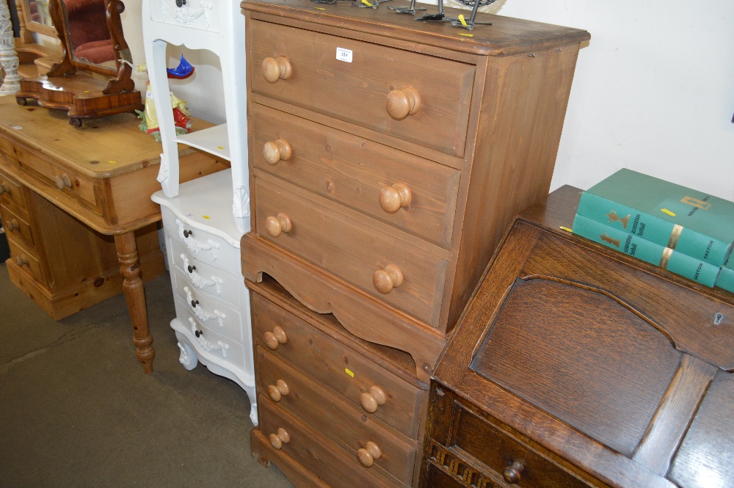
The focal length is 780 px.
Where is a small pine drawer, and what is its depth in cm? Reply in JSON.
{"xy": [338, 367], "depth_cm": 160.9}
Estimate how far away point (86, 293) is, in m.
2.581
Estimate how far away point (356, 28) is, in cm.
129.8
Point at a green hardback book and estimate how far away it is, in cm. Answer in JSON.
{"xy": [646, 250], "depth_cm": 129.9}
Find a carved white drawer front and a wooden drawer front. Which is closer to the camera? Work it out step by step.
Carved white drawer front: pixel (202, 244), depth: about 189.3 cm
Wooden drawer front: pixel (366, 84), depth: about 132.7 cm
Depths: 132.7 < 189.3
Closer to the camera: wooden drawer front
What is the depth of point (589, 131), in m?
1.558
